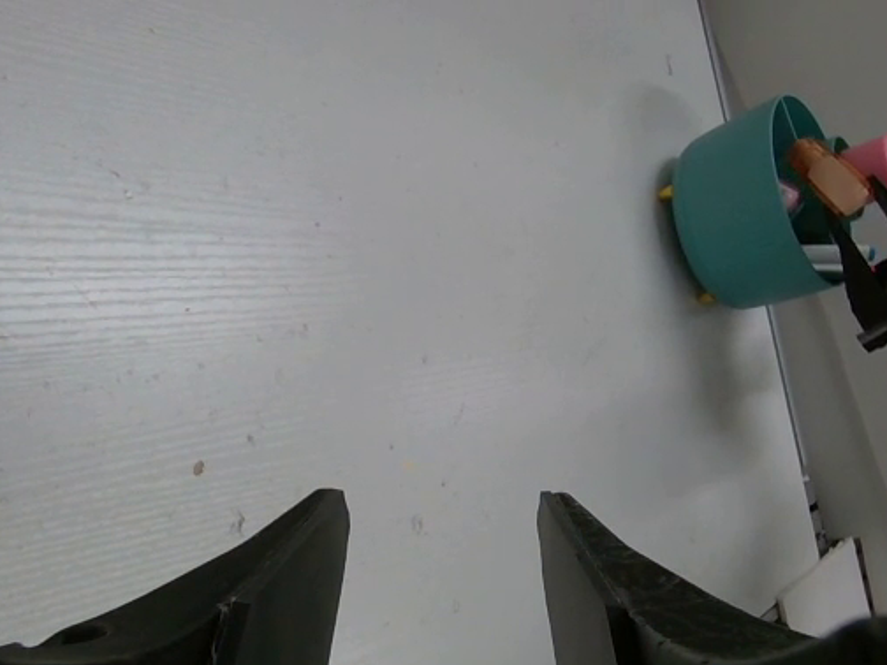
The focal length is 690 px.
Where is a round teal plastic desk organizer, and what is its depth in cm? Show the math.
Location: (741, 248)
Edges: (745, 113), (754, 304)
Apparent size = √((754 - 745)² + (304 - 113)²) = 191 px
Real size ≈ 13.8 cm
Distance = focal length · real size / apparent size = 690 · 13.8 / 191 = 49.9 cm
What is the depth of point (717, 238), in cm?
50.2
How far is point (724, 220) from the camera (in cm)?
49.4
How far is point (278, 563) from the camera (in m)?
0.100
